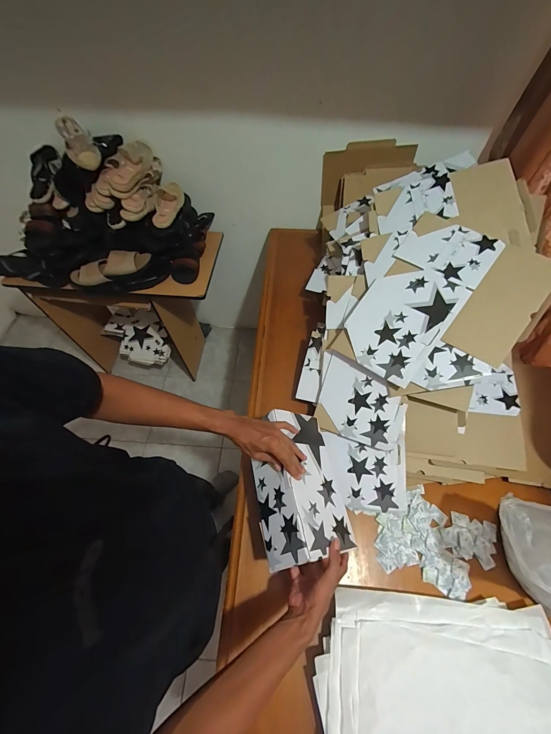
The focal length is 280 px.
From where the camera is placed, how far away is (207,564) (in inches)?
16.21

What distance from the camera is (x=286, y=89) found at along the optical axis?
793mm

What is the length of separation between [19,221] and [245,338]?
1112 mm

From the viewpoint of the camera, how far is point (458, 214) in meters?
0.690

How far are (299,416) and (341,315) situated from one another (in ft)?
0.974

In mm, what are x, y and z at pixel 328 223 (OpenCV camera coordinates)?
(191, -517, 1016)

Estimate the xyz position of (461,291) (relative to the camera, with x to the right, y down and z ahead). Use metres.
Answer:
(0.422, -0.171, 0.640)

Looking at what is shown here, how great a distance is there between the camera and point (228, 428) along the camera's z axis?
51.1 centimetres

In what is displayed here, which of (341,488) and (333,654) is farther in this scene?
(341,488)

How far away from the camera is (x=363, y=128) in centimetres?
92.4

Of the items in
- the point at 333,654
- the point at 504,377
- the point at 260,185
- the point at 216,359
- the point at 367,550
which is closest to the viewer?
the point at 333,654

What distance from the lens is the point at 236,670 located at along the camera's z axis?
382mm

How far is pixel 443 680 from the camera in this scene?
50.8cm

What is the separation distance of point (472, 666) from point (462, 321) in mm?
660

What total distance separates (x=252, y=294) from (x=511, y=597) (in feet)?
4.970

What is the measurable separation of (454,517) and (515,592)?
163mm

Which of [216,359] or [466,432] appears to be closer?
[466,432]

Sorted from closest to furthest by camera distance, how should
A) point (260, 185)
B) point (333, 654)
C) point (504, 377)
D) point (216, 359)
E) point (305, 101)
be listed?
point (333, 654)
point (504, 377)
point (305, 101)
point (260, 185)
point (216, 359)

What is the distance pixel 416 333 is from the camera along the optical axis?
2.121 ft

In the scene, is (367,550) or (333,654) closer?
(333,654)

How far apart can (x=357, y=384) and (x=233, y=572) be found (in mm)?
503

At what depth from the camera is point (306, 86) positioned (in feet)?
2.634

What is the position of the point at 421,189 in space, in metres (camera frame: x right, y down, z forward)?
(0.375, -0.458, 0.725)
